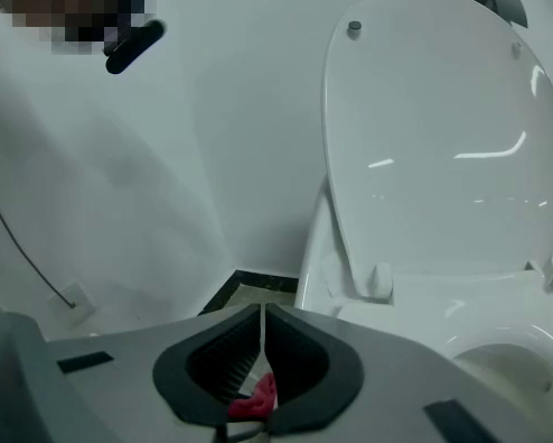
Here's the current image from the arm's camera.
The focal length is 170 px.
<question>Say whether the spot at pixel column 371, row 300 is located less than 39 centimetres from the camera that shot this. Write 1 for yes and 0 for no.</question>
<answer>1</answer>
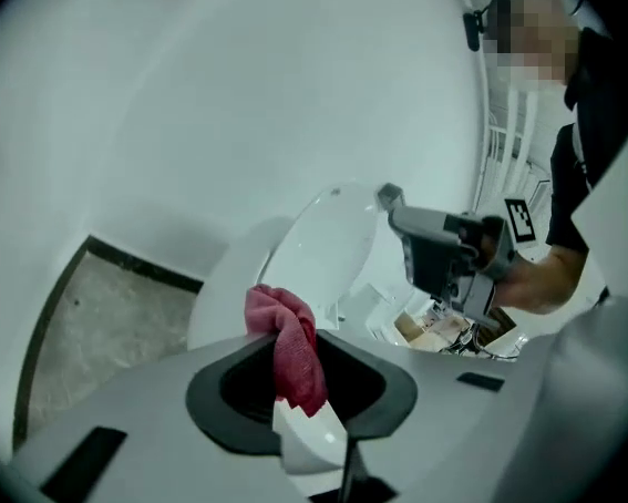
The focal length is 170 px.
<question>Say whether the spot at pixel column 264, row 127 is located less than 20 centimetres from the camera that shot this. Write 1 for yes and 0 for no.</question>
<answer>0</answer>
